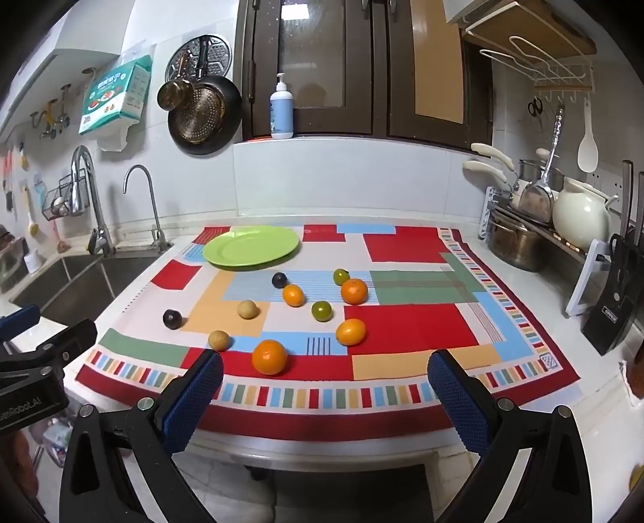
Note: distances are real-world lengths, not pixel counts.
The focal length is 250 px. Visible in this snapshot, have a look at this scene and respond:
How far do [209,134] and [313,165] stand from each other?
11.04 inches

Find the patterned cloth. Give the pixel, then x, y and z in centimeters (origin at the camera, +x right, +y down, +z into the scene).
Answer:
(403, 322), at (10.9, 6.4, 33.4)

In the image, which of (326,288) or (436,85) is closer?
(326,288)

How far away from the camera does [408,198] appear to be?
2.033 ft

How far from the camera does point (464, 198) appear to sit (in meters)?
0.61

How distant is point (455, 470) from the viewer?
14.8 cm

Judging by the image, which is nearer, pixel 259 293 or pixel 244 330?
pixel 244 330

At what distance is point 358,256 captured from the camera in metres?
0.52

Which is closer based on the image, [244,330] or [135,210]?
[244,330]

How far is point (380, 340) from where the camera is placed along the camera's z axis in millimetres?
305

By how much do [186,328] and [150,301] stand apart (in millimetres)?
125

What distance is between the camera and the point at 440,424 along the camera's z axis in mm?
192

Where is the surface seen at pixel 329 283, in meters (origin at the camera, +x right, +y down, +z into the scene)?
(0.007, 0.011, 0.424)

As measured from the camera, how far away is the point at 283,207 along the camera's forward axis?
638 mm

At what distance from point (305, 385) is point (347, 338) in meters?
0.08

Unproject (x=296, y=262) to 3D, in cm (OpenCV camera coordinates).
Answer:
(-5.9, -2.8, 49.1)

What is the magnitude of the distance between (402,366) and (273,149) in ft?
1.84

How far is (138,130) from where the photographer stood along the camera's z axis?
0.49m
